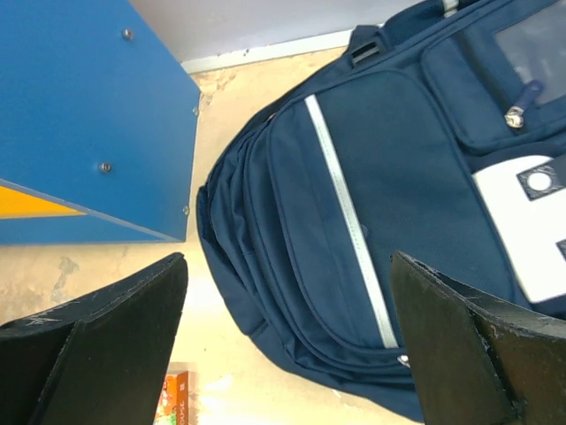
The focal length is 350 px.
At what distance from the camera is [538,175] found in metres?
0.276

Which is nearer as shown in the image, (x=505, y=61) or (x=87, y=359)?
(x=87, y=359)

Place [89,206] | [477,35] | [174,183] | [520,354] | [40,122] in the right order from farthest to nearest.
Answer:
1. [174,183]
2. [477,35]
3. [89,206]
4. [40,122]
5. [520,354]

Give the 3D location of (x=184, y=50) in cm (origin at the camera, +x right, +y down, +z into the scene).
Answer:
(-13.7, -21.8, 44.8)

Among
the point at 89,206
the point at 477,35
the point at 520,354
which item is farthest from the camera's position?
the point at 477,35

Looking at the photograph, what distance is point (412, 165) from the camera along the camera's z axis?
0.947 ft

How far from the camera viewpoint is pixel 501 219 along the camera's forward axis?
0.277 m

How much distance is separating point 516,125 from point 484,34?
92mm

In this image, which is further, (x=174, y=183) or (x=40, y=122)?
(x=174, y=183)

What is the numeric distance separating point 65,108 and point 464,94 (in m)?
0.314

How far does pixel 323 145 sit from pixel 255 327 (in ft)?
0.566

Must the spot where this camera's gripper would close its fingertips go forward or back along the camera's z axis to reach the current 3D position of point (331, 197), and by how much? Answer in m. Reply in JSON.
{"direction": "forward", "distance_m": 0.145}

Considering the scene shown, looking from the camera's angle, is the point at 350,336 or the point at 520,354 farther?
the point at 350,336

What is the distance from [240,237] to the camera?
0.314 meters

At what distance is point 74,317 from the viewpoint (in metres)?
0.078

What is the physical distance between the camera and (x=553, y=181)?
27.3cm

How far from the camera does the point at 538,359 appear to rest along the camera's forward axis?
6.0 centimetres

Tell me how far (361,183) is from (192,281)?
21.3 centimetres

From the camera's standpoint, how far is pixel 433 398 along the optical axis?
0.103 meters

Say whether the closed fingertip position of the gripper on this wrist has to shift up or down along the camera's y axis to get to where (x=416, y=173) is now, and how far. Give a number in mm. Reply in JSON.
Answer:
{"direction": "up", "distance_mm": 55}

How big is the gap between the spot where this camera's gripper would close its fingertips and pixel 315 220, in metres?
0.145

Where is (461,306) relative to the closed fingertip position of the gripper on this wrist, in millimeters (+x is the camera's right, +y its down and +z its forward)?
(45, 5, -61)

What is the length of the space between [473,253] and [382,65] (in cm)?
18.5

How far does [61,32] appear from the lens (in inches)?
9.49

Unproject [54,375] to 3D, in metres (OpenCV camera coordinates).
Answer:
(-0.045, 0.030, 0.066)

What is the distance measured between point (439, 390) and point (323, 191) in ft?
0.693

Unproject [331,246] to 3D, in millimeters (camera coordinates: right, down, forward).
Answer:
(34, 23, 286)
